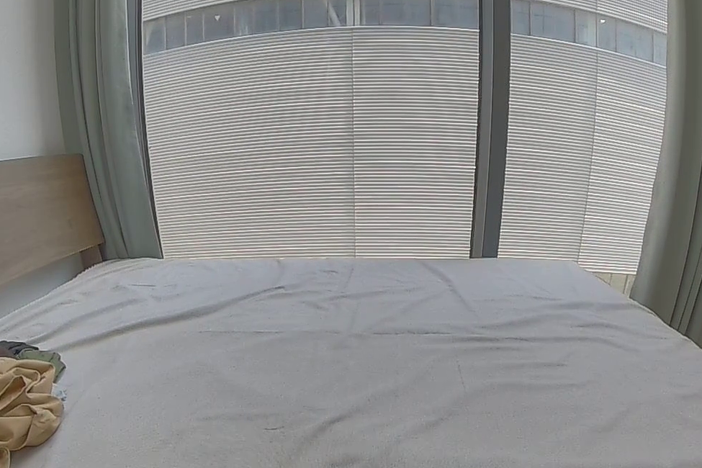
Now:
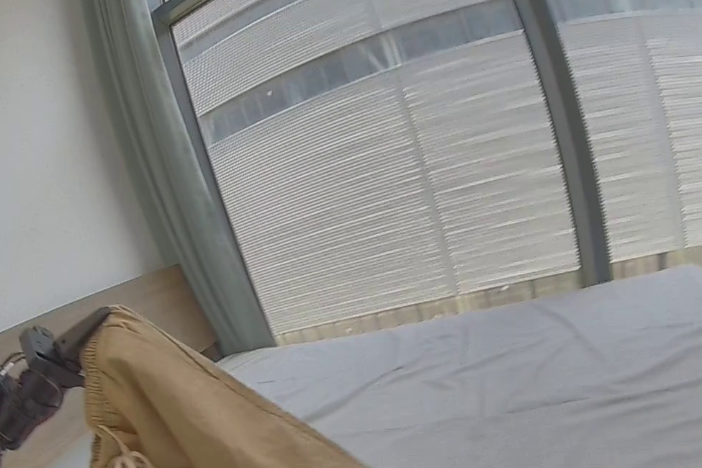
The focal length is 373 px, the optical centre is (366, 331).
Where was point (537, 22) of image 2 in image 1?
[493, 25]
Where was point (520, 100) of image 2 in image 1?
[457, 94]
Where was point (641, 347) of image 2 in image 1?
[504, 311]
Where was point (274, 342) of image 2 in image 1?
[161, 257]
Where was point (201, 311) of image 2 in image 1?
[92, 210]
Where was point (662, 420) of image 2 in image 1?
[511, 361]
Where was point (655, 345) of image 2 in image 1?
[518, 312]
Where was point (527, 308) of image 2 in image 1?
[411, 268]
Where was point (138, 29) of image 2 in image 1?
out of view
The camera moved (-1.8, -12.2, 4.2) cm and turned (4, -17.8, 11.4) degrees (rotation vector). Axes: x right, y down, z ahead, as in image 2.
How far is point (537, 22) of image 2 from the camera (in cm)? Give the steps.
In image 1: (493, 25)
Lens distortion: too large to triangulate
Depth ≈ 94.4 cm
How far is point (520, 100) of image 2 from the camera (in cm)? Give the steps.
In image 1: (457, 94)
Lens distortion: too large to triangulate
Depth ≈ 116.5 cm
